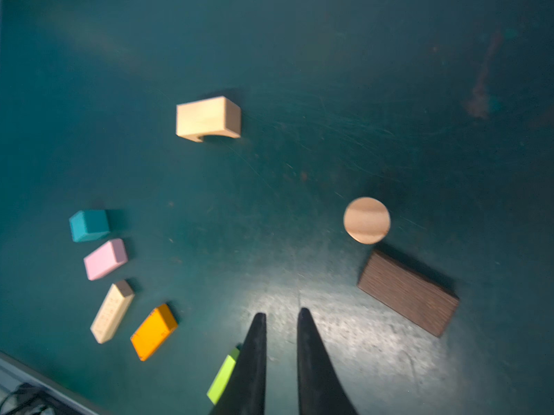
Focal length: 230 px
The tan cylinder @ (366, 220) lies at roughly 0.166 m from the camera.
The depth at the surface at (14, 72) is 0.441 m.
Relative to the camera, the surface at (316, 156) sits at a depth of 0.210 m.
The camera is separated from the surface at (65, 383) by 0.365 m.
The range from the camera to the surface at (261, 31) is 0.228 m.
From the viewpoint of this photo, the surface at (201, 30) is 0.258 m away.
Comparing the surface at (535, 321) with the surface at (80, 253), the object at greater depth is the surface at (80, 253).
A straight line from the tan cylinder @ (366, 220) to the surface at (14, 72) would be 0.696 m long.
